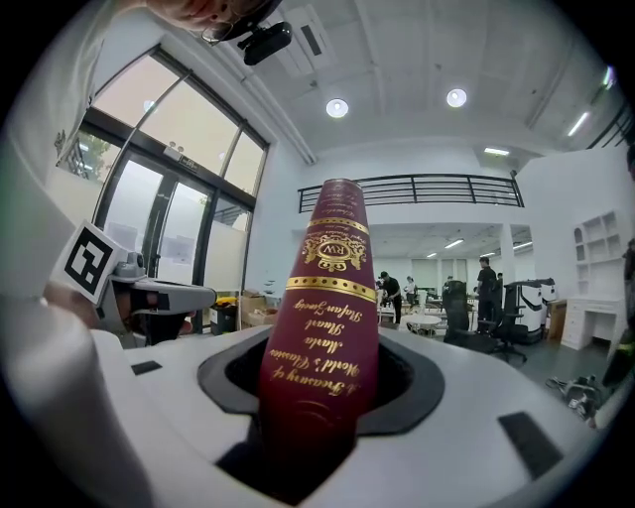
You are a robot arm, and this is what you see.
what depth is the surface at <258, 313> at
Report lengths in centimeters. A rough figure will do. Roughly 237 cm from the viewpoint.
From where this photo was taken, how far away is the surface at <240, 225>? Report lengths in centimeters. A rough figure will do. 306 cm, roughly.
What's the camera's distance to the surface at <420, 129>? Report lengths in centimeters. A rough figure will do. Estimated at 322 cm.
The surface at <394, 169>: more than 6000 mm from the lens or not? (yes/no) no
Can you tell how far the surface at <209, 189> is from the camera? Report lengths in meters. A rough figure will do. About 2.29 m.
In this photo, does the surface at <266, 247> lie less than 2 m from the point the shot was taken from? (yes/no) no
